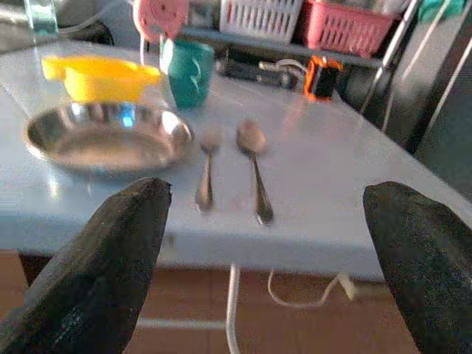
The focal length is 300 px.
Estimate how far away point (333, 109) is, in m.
0.642
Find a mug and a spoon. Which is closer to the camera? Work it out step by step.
Mug: at (186, 62), depth ≈ 41.9 cm
Spoon: at (251, 140), depth ≈ 38.0 cm
Comparison: 38.0 < 41.9
Closer to the camera: spoon
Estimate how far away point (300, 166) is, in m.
0.362
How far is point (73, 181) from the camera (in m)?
0.255
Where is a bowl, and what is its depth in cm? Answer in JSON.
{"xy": [105, 138], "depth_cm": 33.3}
